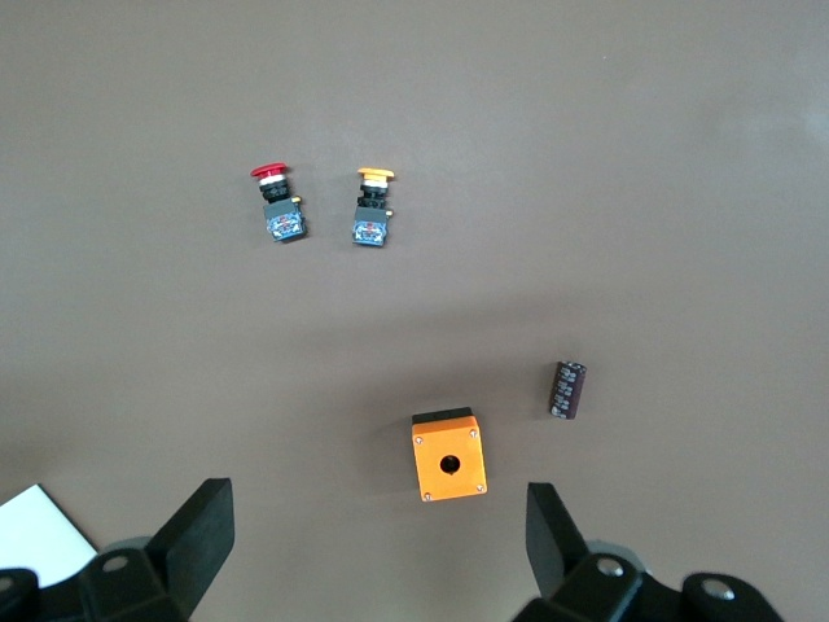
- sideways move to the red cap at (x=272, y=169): Left: 14 cm.
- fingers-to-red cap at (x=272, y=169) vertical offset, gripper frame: Up: 17 cm.
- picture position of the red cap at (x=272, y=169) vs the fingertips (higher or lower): Higher.
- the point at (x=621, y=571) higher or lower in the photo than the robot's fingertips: Lower.
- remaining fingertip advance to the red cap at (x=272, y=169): 38 cm.
